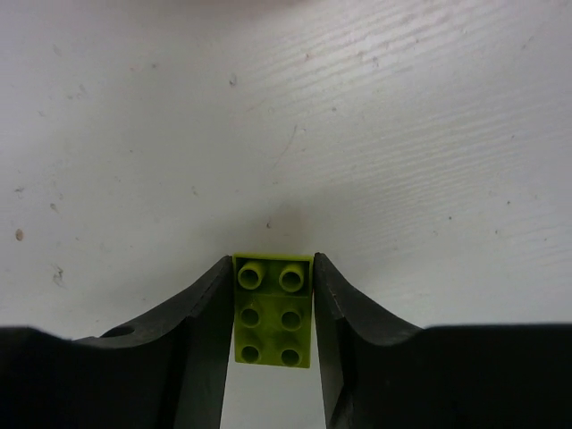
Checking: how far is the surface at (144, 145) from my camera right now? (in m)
0.159m

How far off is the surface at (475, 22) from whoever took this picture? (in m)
0.138m

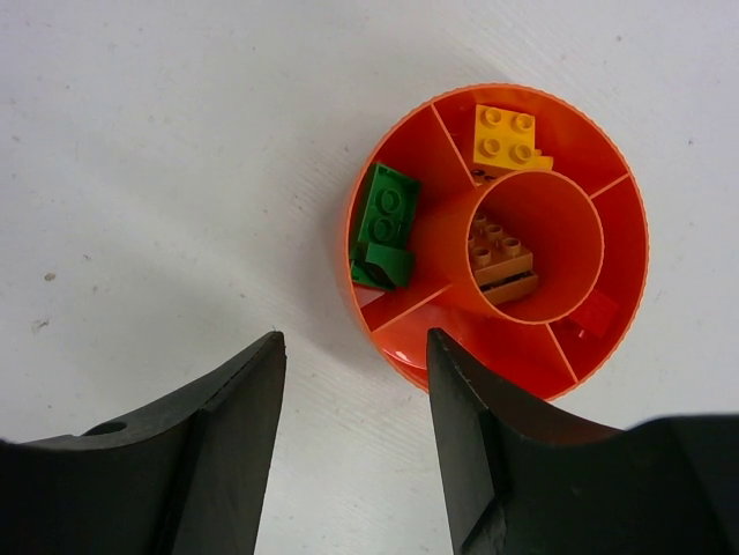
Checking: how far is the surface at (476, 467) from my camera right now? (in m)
0.077m

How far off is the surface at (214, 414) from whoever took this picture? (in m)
0.082m

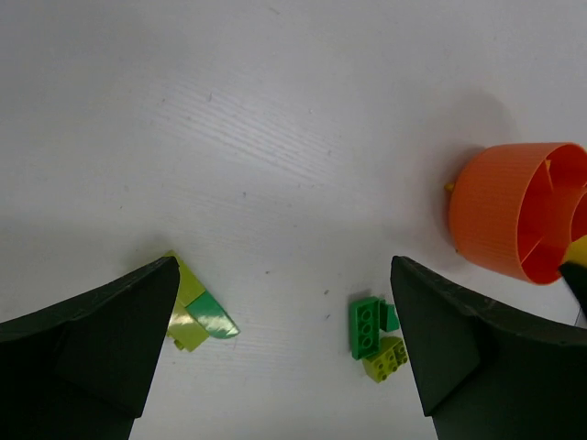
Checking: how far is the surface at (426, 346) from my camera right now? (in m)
0.110m

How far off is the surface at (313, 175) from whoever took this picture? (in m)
0.326m

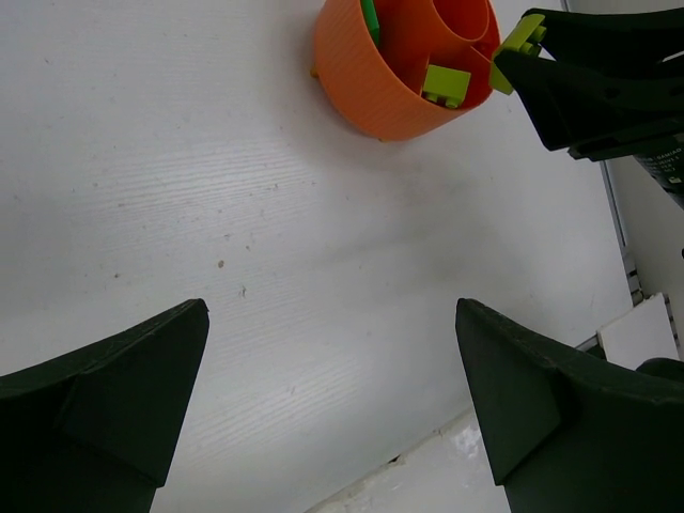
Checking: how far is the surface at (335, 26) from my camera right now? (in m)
0.318m

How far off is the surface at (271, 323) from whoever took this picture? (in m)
0.332m

